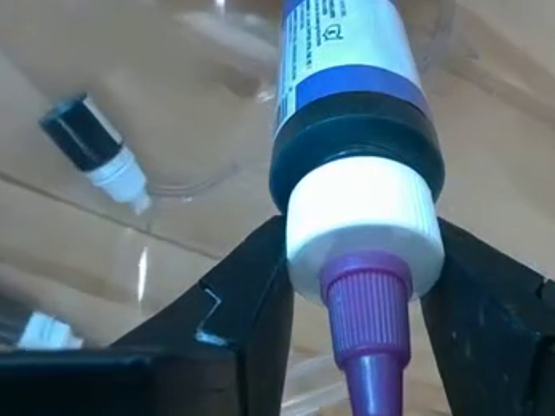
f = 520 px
1. If a hand at the photo's centre retreats from the small bottle at pixel [75, 125], does it go left or right?
Right
2. For someone facing the lens head-on, which arm, left or right, could reach the small bottle at pixel [75, 125] without crossing their body?
Right
